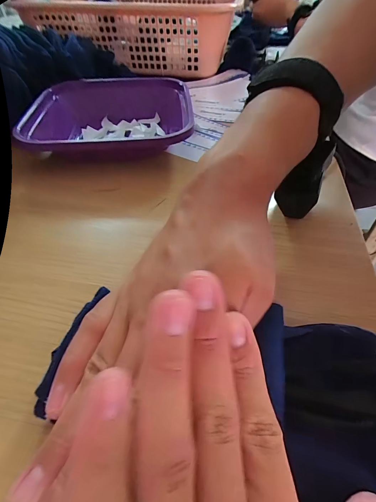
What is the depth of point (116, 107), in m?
0.316
